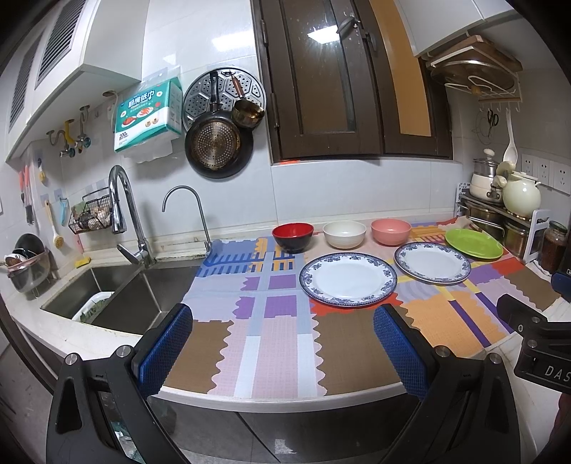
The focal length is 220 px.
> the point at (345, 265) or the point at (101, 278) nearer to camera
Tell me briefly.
Should be the point at (345, 265).
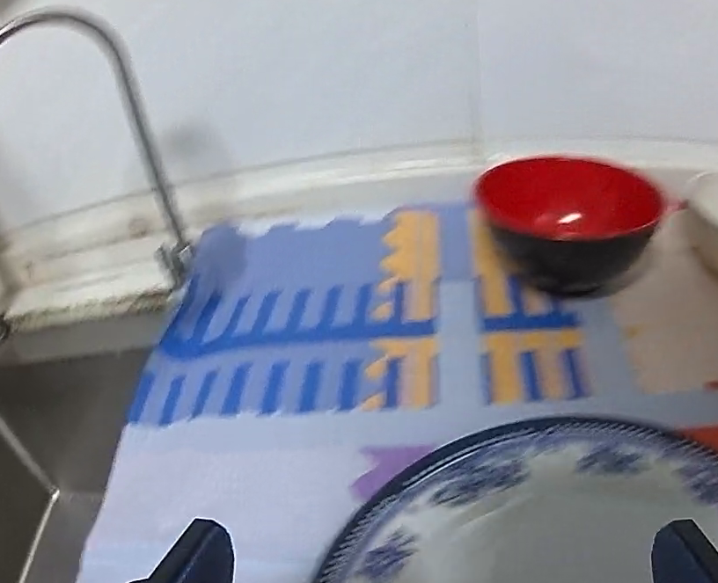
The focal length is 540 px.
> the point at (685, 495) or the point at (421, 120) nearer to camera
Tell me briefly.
Should be the point at (685, 495).
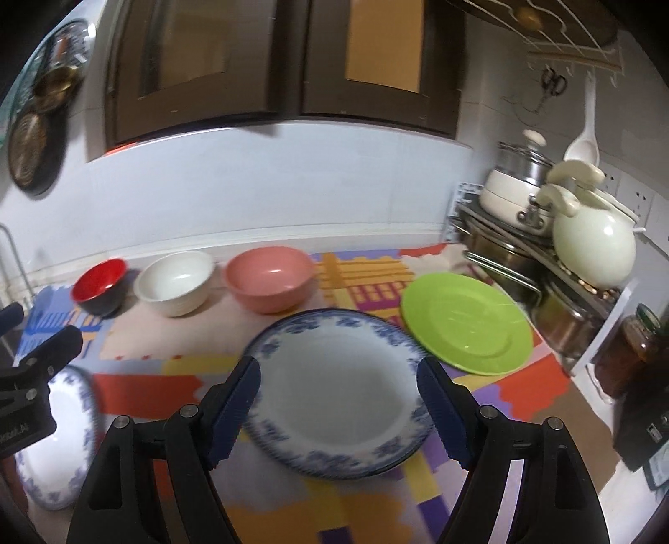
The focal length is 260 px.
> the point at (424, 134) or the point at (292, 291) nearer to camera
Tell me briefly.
Should be the point at (292, 291).
